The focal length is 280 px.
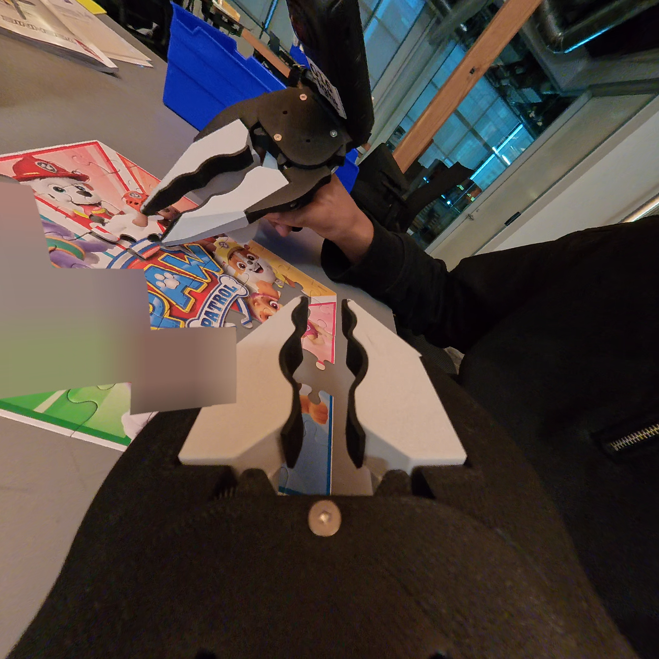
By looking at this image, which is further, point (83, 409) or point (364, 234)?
point (364, 234)

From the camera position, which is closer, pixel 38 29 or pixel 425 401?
pixel 425 401

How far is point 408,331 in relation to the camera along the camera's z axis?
438 millimetres

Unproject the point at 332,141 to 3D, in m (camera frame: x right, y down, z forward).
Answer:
(0.002, -0.142, 0.209)

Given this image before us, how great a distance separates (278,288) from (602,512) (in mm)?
304

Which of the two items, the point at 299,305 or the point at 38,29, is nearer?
the point at 299,305

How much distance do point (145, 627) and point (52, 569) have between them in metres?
0.090

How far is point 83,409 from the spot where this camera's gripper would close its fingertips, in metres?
0.122

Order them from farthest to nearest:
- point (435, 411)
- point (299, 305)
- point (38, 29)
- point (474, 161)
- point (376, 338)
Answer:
point (474, 161) > point (38, 29) > point (299, 305) > point (376, 338) > point (435, 411)

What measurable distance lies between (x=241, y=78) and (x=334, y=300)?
1.013 ft

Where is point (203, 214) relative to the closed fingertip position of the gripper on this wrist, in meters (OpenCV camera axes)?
(-0.089, -0.067, 0.042)

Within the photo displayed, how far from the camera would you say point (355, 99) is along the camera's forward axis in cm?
19.2

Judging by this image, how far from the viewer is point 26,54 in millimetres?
261

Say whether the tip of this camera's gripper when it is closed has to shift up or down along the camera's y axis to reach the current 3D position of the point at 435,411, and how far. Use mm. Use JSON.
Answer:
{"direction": "down", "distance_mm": 37}

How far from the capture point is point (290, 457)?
0.253ft

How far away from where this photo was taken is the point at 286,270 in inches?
11.86

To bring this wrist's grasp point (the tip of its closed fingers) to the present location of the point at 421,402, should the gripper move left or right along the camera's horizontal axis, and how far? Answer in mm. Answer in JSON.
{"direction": "right", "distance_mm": 26}

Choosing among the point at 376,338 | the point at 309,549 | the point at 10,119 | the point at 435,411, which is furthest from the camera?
the point at 10,119

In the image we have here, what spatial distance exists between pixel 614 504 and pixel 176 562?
0.928 feet

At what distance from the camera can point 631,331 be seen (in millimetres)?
236

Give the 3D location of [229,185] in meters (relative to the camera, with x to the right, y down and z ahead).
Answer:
(-0.085, -0.122, 0.235)

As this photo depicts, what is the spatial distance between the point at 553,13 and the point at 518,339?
427.2cm

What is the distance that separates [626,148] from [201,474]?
350.9 cm

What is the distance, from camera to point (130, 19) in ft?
5.153

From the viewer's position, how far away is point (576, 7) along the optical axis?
258.2 cm

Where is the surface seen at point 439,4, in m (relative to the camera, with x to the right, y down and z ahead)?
(1.651, -4.861, 4.137)

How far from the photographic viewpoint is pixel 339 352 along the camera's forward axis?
0.265 meters
